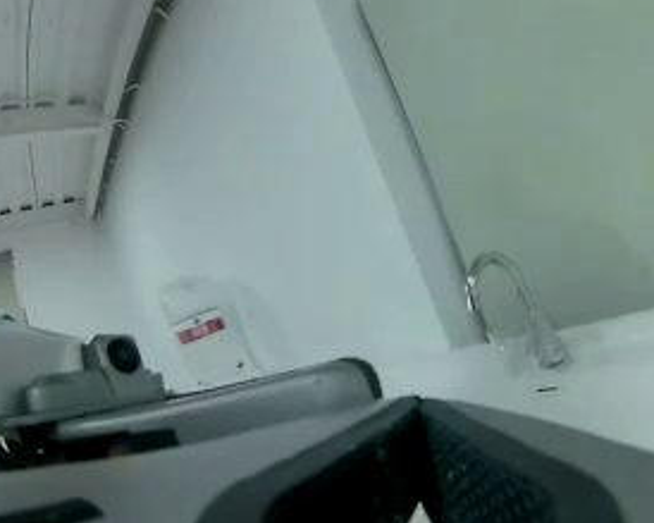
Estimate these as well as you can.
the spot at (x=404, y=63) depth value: 87.0 centimeters
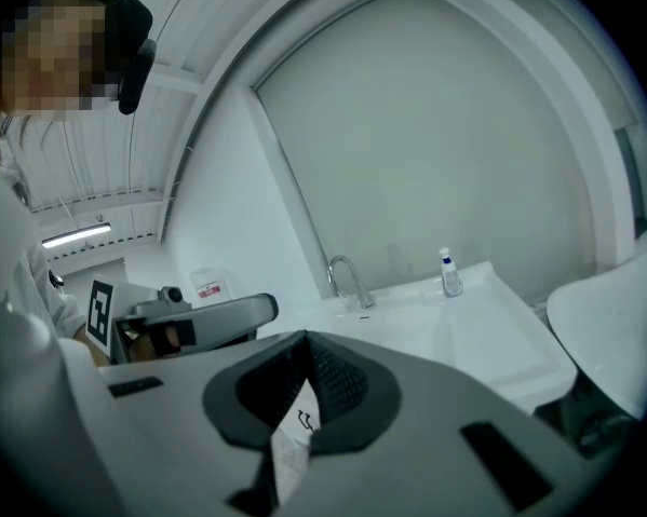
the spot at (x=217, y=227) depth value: 119.0 centimeters
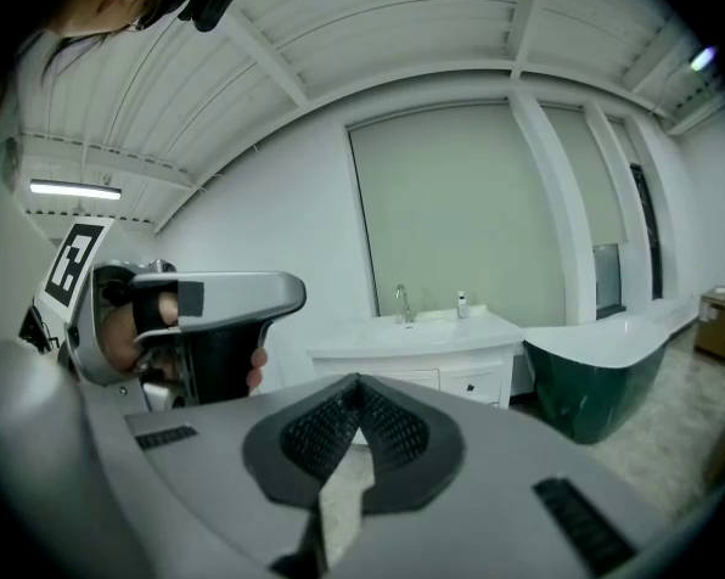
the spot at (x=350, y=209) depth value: 123.0 centimeters
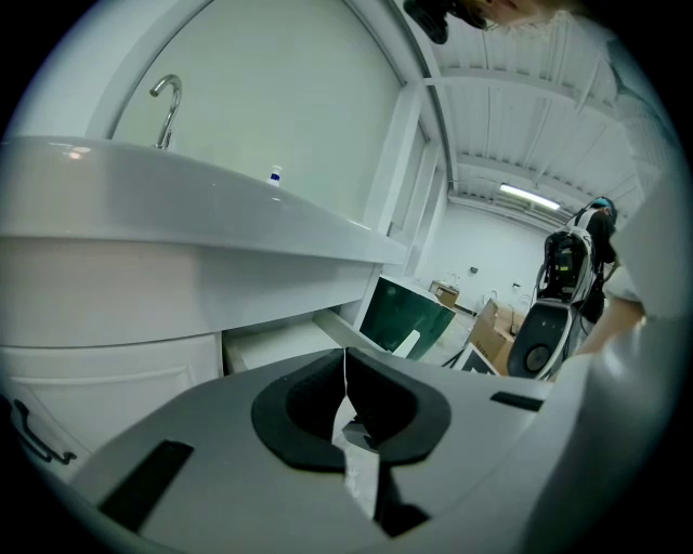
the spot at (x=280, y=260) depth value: 15.8 centimeters
